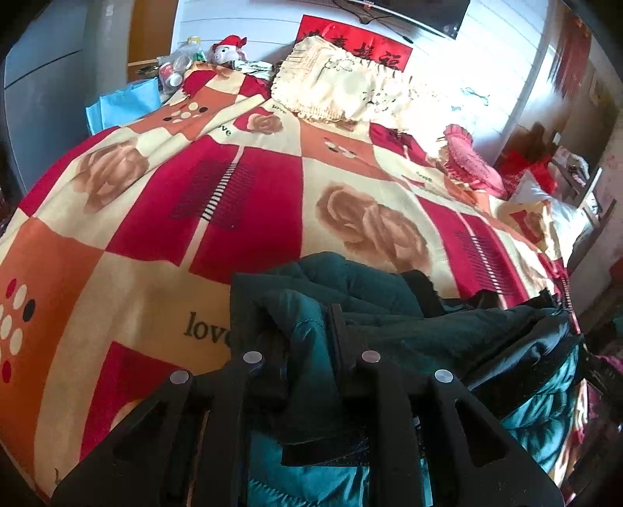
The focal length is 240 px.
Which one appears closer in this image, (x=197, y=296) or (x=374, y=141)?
(x=197, y=296)

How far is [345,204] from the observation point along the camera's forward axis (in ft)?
1.277

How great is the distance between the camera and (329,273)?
0.741 feet

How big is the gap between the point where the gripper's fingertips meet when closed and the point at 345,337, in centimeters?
4.0

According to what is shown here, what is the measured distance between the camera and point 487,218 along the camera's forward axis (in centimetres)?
53.4

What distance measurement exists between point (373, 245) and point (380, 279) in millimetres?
105

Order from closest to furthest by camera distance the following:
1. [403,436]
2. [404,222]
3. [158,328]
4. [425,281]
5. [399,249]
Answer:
[403,436]
[158,328]
[425,281]
[399,249]
[404,222]

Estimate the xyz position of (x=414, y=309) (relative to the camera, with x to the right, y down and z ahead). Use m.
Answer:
(0.114, 0.059, 0.236)

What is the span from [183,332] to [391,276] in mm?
229

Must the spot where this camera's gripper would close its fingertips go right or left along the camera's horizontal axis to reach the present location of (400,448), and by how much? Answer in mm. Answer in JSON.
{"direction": "right", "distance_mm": 23}

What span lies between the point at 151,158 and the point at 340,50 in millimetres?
859

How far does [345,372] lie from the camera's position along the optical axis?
7.8 centimetres

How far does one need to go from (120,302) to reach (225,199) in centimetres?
19.9

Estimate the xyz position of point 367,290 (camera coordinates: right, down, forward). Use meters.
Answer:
(0.058, 0.035, 0.229)

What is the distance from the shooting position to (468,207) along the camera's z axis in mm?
546

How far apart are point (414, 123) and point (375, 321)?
0.912 meters

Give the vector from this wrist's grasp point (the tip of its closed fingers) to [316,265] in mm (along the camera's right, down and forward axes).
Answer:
(8, -25, 98)

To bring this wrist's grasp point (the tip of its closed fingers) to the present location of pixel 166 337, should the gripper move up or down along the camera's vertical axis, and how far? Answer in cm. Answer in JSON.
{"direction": "down", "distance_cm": 4.4}

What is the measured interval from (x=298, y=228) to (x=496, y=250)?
0.449 metres

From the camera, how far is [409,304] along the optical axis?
0.238 metres

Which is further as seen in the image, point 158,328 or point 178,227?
point 178,227

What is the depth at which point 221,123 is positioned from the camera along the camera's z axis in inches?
19.43

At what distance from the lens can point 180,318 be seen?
0.207 m

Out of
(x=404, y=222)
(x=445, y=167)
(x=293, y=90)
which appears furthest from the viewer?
(x=445, y=167)

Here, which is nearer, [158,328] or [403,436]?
[403,436]

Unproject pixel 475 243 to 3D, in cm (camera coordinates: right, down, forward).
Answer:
(36.5, -2.5, 43.2)

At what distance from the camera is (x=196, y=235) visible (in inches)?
10.59
